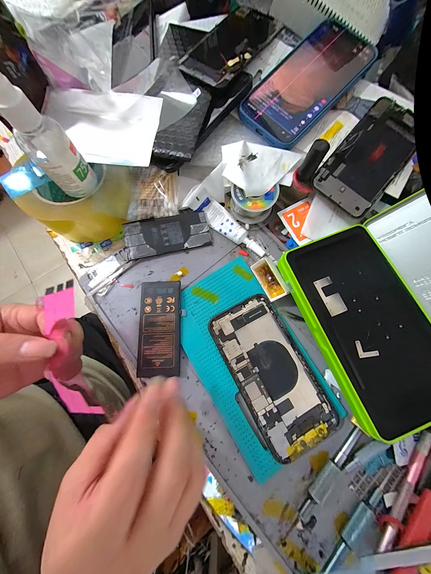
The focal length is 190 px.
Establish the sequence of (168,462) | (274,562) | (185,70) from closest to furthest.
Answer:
(168,462) → (274,562) → (185,70)

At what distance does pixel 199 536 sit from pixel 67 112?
1007mm

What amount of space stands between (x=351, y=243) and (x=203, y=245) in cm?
16.6

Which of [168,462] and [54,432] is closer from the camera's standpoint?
[168,462]

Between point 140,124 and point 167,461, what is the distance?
1.034 ft

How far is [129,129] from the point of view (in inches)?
8.61

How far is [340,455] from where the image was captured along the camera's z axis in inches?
6.92

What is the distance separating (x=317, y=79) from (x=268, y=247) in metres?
0.205

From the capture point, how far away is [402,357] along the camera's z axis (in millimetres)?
179

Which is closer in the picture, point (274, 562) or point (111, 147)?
point (274, 562)

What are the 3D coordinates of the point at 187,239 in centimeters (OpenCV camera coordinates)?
(-3.4, -5.8, 22.9)

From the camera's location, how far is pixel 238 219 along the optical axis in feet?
0.785

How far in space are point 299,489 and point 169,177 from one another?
0.358 metres

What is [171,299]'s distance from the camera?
207 millimetres

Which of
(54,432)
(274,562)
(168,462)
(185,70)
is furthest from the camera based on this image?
(54,432)

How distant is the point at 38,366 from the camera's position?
187 mm

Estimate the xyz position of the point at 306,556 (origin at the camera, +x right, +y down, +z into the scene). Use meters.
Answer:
(0.080, 0.237, 0.163)

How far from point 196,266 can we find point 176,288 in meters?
0.038

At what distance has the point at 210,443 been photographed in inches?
7.21

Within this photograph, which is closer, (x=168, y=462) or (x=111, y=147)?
(x=168, y=462)

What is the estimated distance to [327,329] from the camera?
0.187m

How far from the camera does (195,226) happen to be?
9.04 inches

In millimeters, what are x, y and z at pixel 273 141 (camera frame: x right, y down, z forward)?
(68, -170, 217)
